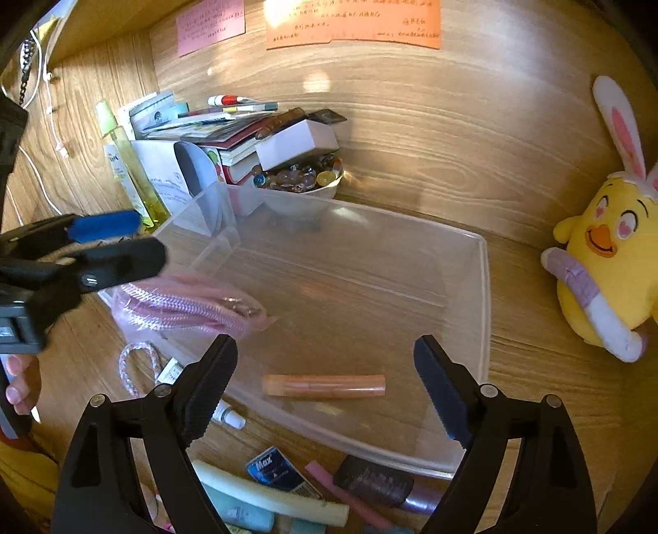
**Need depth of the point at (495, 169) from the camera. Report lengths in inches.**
It's 8.8 inches away.

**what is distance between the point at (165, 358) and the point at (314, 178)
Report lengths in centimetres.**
I'd say 23.6 centimetres.

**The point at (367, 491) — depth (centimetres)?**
Somewhere near 10.2 centimetres.

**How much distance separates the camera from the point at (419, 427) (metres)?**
About 0.145 metres.

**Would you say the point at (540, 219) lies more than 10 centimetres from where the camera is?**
Yep

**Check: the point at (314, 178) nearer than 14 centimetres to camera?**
Nope

